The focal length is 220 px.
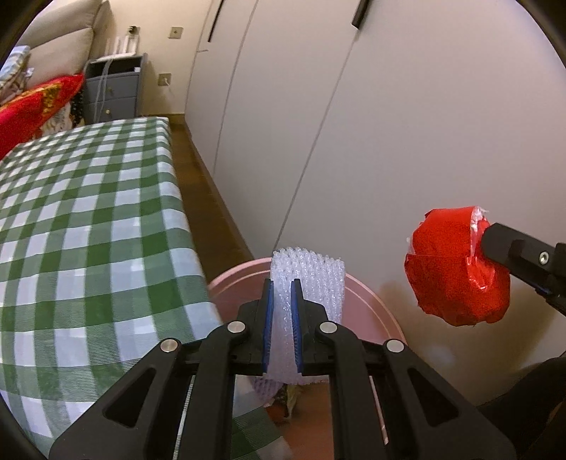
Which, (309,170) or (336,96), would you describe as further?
(309,170)

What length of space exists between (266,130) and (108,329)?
0.430 metres

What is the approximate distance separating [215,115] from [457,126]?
0.755 metres

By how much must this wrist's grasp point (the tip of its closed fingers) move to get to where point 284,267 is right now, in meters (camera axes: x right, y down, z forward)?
(0.001, -0.010, 0.015)

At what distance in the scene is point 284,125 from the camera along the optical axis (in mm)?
369

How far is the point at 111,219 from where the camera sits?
0.178 m

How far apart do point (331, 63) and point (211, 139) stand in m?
0.606

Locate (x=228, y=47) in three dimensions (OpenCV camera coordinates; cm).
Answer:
(-19.2, -63.6, 53.7)

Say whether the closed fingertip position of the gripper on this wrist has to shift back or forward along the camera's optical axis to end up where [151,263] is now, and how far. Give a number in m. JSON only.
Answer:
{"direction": "forward", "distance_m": 0.031}

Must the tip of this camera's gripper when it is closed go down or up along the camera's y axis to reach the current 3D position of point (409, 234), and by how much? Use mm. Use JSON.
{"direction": "up", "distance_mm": 31}

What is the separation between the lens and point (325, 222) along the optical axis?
323mm

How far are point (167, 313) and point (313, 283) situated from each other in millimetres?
110

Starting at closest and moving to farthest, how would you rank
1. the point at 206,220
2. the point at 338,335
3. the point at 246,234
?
the point at 338,335
the point at 246,234
the point at 206,220

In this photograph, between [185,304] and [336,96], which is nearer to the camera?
[185,304]

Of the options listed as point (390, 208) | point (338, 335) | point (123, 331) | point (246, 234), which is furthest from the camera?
point (246, 234)

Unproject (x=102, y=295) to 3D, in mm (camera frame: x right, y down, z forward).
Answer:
(-144, 51, 122)

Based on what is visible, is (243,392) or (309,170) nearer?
(243,392)

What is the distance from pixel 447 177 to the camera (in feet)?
0.544

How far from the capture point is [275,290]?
137 millimetres

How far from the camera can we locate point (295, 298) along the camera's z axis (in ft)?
0.332

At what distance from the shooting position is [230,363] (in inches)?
2.40

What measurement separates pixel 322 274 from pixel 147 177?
0.834 ft

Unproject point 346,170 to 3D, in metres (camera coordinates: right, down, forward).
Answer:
(0.084, -0.081, 0.276)

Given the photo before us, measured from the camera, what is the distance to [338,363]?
2.30 inches

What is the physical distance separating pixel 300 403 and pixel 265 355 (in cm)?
39.5

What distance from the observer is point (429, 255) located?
0.360 ft

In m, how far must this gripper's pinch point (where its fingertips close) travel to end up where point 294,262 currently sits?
0.025
